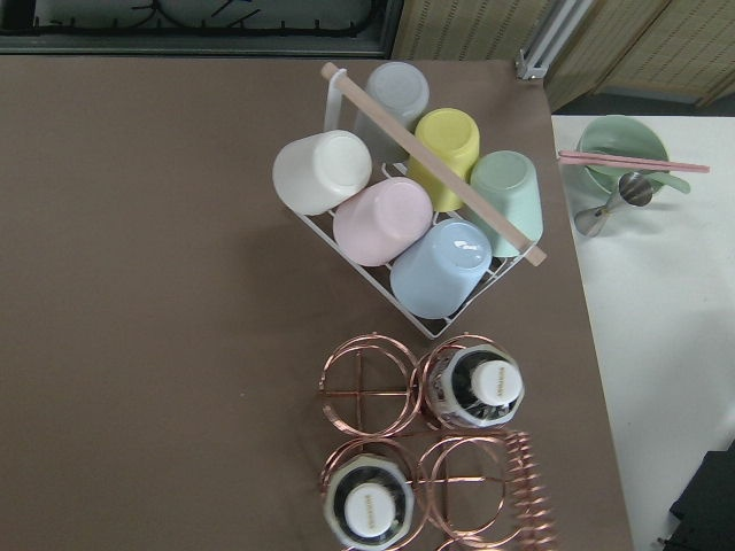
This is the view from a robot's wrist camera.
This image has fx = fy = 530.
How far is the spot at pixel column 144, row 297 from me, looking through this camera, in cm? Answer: about 49.7 cm
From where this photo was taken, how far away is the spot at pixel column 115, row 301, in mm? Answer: about 493 mm
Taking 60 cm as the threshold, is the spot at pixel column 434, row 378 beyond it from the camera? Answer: no
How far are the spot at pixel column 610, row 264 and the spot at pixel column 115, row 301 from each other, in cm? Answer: about 56.4 cm
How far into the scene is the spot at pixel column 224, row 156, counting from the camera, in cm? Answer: about 54.5 cm
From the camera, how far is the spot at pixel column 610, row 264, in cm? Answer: about 66.7 cm
